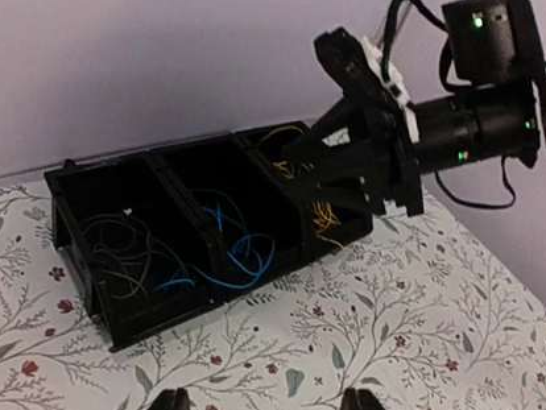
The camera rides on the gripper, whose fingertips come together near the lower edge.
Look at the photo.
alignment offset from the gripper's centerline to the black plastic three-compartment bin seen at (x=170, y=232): left: 101 mm, then down: 163 mm
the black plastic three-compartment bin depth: 468 mm
